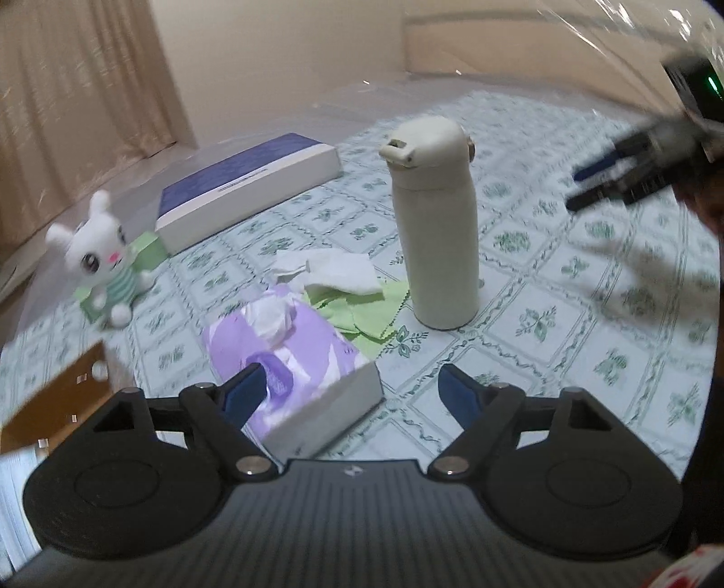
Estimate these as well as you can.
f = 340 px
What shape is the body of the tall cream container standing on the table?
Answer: Its body is roughly cylindrical.
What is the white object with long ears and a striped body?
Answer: It is a small bunny-like toy.
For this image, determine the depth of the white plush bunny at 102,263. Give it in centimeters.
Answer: 37.3
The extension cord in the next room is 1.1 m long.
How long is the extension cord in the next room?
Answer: 1.1 m
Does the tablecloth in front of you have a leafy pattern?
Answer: Yes, it does.
